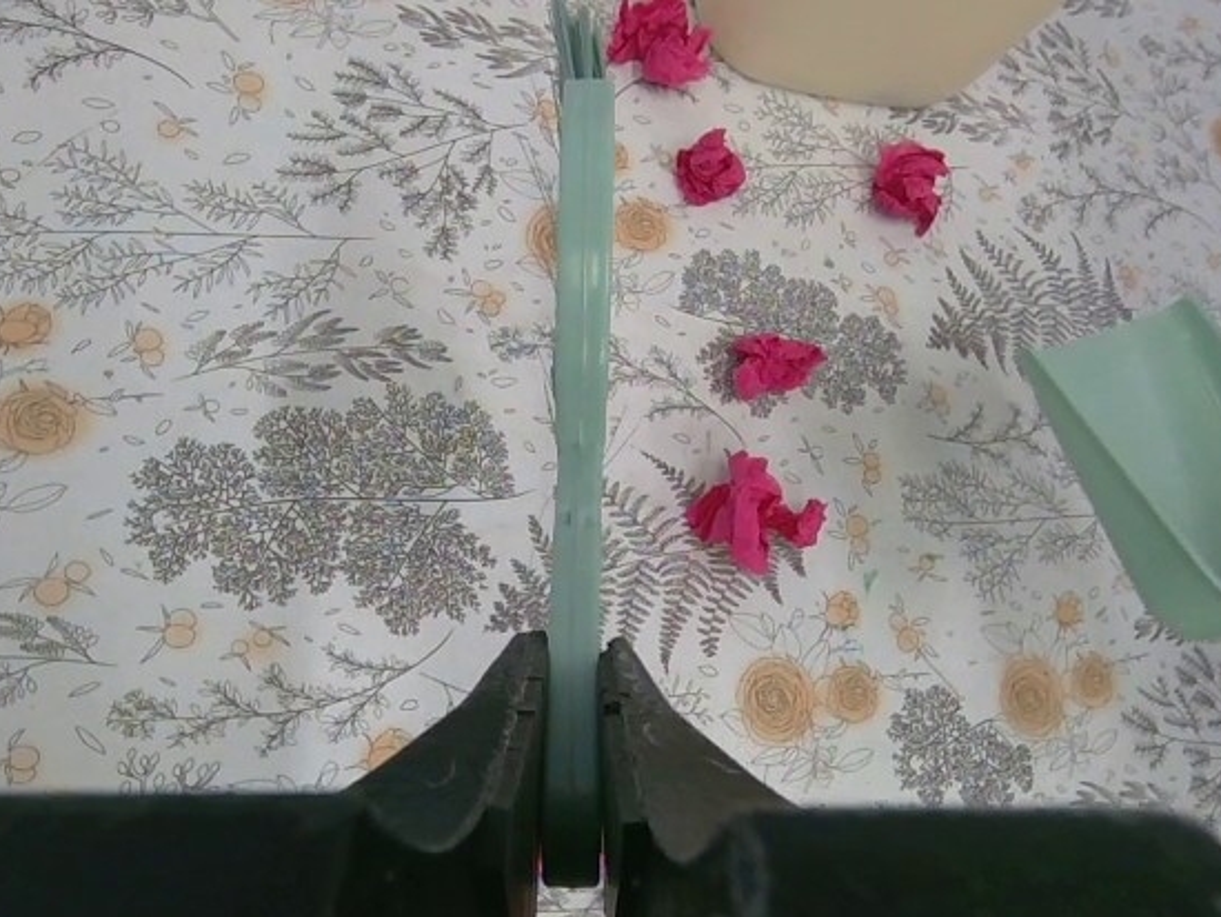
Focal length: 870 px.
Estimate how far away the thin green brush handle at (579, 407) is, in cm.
14.6
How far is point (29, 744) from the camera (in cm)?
30.8
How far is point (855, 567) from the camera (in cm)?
42.3
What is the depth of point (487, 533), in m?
0.373
